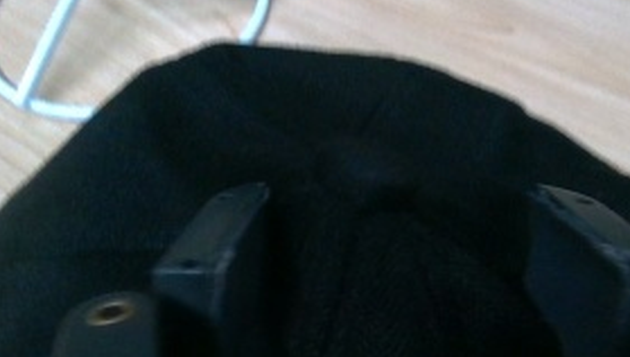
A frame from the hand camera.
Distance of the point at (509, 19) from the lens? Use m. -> 0.223 m
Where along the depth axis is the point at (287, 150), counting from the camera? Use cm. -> 16.7 cm
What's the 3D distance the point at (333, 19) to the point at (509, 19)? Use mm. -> 81 mm
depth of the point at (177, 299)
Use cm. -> 7.1 cm
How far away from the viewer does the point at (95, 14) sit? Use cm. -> 24.1 cm
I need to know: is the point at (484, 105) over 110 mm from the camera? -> yes
